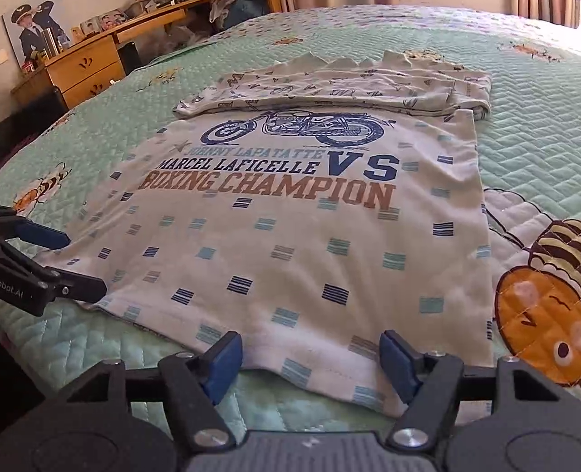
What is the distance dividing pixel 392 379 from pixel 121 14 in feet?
8.66

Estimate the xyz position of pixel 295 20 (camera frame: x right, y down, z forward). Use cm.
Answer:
(0.7, -85.9, 115.1)

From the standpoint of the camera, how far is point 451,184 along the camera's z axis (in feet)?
0.67

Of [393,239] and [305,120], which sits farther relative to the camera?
[305,120]

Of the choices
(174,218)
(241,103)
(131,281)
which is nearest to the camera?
(131,281)

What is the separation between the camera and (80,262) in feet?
0.77

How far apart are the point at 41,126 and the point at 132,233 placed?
147.0 cm

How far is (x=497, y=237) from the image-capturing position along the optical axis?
0.17 meters

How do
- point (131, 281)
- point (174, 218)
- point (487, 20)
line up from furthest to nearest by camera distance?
point (487, 20), point (174, 218), point (131, 281)

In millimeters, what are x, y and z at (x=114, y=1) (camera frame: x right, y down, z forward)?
(-1276, -1681, 1727)

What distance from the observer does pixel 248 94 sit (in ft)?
1.35

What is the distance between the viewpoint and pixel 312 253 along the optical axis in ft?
0.61

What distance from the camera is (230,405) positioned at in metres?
0.13

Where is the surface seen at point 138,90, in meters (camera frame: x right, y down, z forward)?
(-0.359, -0.344, 0.686)

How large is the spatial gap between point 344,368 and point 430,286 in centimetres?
5.9

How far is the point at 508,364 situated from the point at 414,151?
200 mm

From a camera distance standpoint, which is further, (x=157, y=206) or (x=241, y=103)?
(x=241, y=103)

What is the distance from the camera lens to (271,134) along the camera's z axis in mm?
310

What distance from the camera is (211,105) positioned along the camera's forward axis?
0.40 m

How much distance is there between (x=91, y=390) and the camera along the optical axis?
7.0 cm

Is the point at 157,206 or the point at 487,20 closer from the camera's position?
the point at 157,206

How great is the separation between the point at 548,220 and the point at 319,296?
152mm

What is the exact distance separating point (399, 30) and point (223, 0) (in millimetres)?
1890
